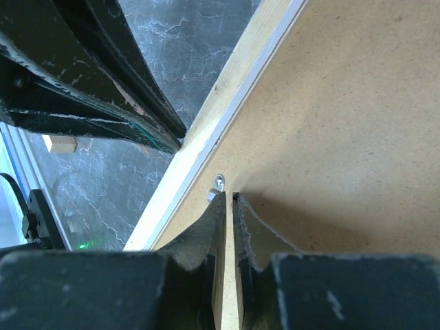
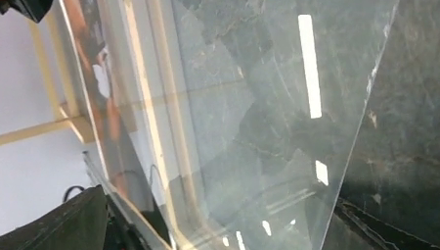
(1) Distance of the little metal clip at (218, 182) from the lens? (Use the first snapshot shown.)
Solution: roughly 16 cm
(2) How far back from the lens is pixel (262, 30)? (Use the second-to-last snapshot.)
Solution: roughly 13 cm
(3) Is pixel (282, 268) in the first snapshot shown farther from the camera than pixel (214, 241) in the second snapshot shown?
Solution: nope
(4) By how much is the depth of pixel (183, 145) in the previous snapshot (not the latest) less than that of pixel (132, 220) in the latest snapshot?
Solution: 35 cm
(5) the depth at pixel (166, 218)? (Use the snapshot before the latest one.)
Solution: roughly 19 cm
